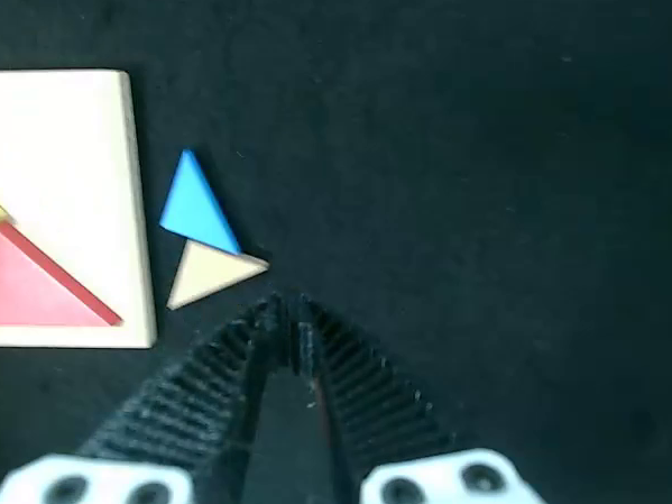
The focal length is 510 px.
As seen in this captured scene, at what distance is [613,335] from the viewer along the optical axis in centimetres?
23.9

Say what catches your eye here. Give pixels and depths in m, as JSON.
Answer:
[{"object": "tan triangle", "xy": [210, 274], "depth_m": 0.223}]

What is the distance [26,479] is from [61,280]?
6.86 inches

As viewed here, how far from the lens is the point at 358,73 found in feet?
0.679

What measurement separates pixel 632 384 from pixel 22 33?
309mm

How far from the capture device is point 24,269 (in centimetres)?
22.7

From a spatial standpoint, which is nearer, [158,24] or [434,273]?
[158,24]

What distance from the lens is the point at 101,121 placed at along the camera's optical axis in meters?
0.208

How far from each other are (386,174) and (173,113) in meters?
0.094

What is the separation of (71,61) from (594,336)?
0.257 metres

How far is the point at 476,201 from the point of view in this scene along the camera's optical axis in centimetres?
22.4

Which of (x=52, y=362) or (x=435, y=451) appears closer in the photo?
(x=435, y=451)

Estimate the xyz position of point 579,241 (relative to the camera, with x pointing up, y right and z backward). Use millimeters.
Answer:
(4, 106, -227)

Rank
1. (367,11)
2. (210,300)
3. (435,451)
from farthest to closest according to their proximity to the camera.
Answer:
(210,300)
(367,11)
(435,451)

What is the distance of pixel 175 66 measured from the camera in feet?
0.673

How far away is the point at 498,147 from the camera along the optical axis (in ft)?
0.708

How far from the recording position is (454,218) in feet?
0.742

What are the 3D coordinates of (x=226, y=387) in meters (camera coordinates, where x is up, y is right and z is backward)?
(-0.026, -0.021, -0.097)
